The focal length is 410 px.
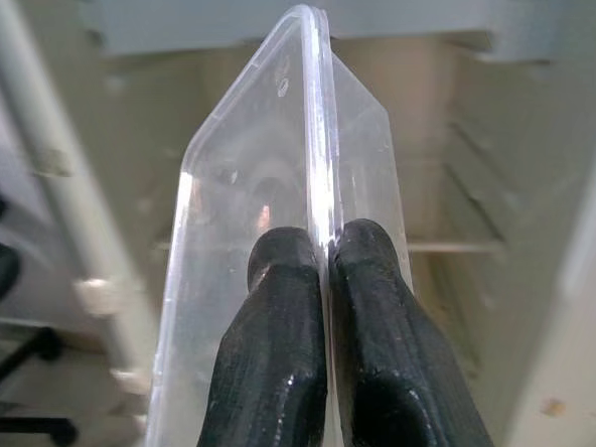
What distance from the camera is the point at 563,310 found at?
30.5 cm

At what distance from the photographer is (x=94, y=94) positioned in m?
0.360

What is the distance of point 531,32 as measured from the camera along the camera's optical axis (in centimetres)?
29.6

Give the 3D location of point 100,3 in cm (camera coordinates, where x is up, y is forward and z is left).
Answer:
(17.9, 32.7, 16.1)

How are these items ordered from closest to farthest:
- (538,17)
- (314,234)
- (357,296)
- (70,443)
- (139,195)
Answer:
(357,296)
(314,234)
(538,17)
(139,195)
(70,443)

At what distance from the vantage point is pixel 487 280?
457mm

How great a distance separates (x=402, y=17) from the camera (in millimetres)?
304

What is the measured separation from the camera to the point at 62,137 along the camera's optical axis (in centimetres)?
32.5

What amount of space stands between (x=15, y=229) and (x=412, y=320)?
113.7cm

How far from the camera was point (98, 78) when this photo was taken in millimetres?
363

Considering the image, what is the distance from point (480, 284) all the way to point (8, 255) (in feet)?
2.912

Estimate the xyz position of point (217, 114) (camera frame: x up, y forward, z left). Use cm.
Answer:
(5.1, 19.1, 3.8)

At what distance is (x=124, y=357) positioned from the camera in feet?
1.385

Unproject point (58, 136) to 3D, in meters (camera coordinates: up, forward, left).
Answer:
(0.070, 0.322, 0.191)

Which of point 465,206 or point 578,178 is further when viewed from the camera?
point 465,206

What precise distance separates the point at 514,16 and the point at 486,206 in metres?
0.223

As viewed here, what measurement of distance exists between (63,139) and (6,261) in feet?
2.166

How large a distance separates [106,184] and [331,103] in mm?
337

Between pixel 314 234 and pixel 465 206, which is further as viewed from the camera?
pixel 465 206

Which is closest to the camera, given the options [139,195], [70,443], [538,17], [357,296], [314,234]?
[357,296]

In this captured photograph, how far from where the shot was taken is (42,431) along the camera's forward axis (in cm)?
85.9

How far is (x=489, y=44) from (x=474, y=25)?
0.079 feet

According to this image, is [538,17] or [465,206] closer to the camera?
[538,17]
